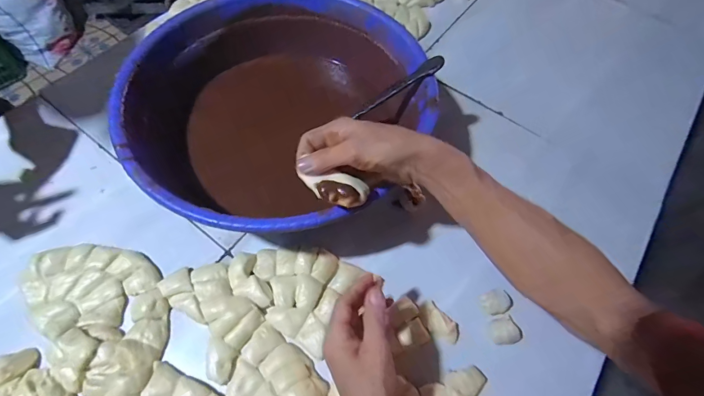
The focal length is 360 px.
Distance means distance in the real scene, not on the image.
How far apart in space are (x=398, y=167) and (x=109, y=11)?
2574 millimetres

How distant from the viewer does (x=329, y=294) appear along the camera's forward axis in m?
0.48

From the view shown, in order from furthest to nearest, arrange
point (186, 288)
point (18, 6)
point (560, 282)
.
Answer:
point (18, 6) → point (186, 288) → point (560, 282)

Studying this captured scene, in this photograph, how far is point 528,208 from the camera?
32.9 cm

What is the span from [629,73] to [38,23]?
8.386 feet

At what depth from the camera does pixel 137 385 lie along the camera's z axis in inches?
16.77

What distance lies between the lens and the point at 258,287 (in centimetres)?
48.9

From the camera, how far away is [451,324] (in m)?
0.47

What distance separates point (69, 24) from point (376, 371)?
245.7 cm

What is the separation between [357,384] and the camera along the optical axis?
33.4 cm

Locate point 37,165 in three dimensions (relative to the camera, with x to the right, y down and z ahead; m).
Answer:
(-0.515, -0.053, 0.592)

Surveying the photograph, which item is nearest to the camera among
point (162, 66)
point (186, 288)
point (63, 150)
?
point (186, 288)

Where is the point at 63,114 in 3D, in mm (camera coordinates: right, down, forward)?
(-515, -149, 644)

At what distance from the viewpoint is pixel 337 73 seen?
2.114ft

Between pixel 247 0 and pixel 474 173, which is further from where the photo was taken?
pixel 247 0

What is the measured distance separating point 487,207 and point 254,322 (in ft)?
1.06

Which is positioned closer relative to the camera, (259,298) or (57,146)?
(259,298)

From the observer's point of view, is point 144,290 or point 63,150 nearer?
point 144,290

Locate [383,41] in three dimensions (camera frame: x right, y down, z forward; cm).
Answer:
(5.0, -24.7, 56.5)

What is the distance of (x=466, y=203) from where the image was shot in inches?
13.62

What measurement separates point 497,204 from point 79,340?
51.1 centimetres

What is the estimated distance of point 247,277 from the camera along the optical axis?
0.49 meters

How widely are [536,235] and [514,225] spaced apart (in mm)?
21
